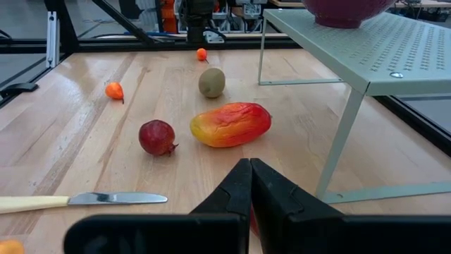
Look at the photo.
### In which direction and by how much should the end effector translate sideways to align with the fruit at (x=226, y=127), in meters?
Left 0.012 m

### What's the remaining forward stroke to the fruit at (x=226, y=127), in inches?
7.9 in

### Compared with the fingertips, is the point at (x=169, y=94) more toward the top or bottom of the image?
Top

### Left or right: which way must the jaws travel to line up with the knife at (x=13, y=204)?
Left

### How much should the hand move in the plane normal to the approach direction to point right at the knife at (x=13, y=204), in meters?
Left 0.245 m; down 0.110 m

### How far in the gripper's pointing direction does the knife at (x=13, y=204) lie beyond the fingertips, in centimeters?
10.5 cm

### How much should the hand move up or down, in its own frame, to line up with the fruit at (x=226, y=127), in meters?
Down 0.056 m

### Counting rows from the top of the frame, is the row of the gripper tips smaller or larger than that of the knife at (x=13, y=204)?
Smaller

